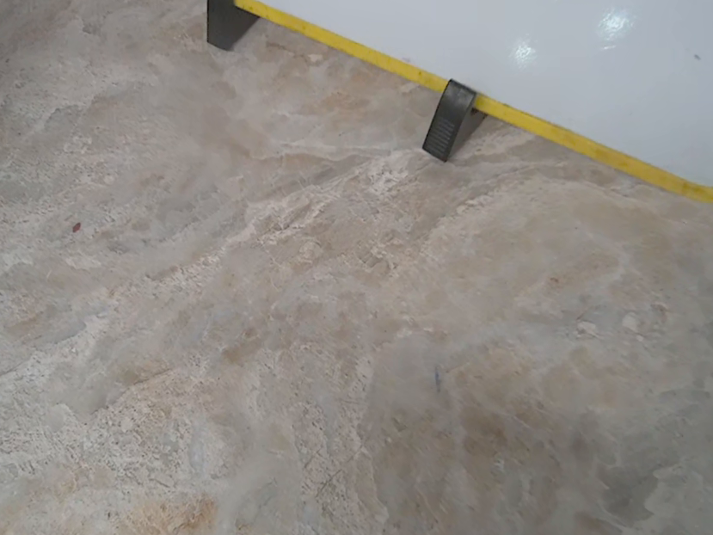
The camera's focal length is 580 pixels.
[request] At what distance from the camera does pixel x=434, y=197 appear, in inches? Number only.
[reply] 10.4
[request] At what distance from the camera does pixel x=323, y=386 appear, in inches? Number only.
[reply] 9.0
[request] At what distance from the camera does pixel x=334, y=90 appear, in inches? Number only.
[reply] 11.8
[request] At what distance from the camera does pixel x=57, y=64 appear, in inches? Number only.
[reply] 13.0
